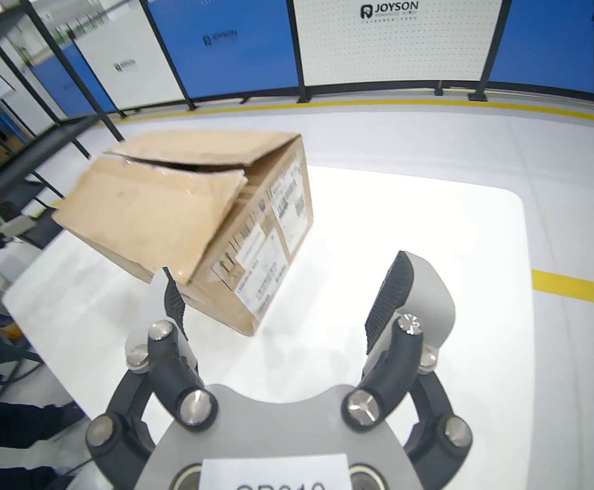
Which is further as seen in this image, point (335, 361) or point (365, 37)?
point (365, 37)

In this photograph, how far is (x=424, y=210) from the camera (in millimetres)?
377

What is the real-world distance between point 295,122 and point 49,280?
1.95 metres

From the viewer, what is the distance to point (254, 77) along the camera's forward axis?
2.22 metres

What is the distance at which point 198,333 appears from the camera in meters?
0.33

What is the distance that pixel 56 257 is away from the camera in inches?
20.81

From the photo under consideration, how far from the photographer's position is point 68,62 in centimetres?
57.6

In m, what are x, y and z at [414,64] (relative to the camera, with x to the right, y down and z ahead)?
(1.005, -1.413, 1.692)

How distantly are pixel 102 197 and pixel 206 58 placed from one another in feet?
8.64

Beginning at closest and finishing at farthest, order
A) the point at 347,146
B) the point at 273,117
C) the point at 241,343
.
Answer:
1. the point at 241,343
2. the point at 347,146
3. the point at 273,117

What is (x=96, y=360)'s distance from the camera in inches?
13.47

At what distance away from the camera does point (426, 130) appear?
1.52 m

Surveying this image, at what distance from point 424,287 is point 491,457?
0.27 meters

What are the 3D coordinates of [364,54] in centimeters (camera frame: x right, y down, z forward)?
(62.4, -154.5, 177.6)

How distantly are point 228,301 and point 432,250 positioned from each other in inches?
11.75

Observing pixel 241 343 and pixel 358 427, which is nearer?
pixel 358 427

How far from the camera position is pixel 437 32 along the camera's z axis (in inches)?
58.13

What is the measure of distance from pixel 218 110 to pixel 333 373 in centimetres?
285.0

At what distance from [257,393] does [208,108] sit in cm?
297.1

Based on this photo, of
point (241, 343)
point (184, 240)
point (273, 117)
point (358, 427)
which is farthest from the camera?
point (273, 117)

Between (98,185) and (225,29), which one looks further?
(225,29)

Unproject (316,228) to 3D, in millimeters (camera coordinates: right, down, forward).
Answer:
(47, -19, 403)

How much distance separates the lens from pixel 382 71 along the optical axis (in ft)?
5.97
